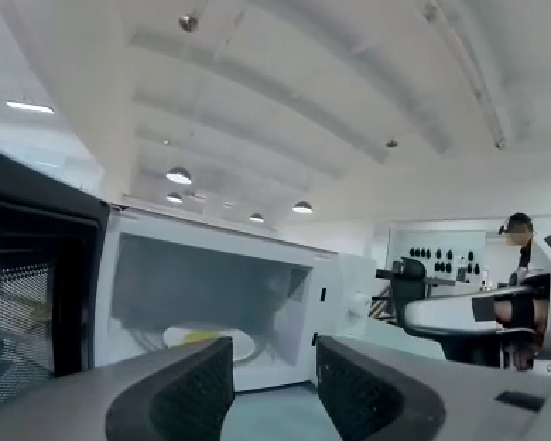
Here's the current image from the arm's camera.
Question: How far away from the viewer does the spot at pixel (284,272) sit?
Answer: From where the picture was taken, the spot at pixel (284,272) is about 41.3 cm away.

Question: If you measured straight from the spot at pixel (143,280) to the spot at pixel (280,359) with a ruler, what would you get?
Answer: The direct distance between the spot at pixel (143,280) and the spot at pixel (280,359) works out to 35.6 cm.

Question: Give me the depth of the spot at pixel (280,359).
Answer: The scene depth at the spot at pixel (280,359) is 33.1 cm.

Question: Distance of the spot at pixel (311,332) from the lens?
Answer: The camera is separated from the spot at pixel (311,332) by 33.2 cm.

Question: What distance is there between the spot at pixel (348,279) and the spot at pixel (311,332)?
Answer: A string stretched from the spot at pixel (348,279) to the spot at pixel (311,332) would measure 11.2 cm.

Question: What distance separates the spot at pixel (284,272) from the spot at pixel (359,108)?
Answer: The segment joining the spot at pixel (284,272) and the spot at pixel (359,108) has a length of 389.2 cm.

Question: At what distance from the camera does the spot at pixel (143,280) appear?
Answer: In camera coordinates, the spot at pixel (143,280) has a depth of 44.6 cm.

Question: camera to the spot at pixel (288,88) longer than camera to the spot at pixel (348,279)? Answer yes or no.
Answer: yes

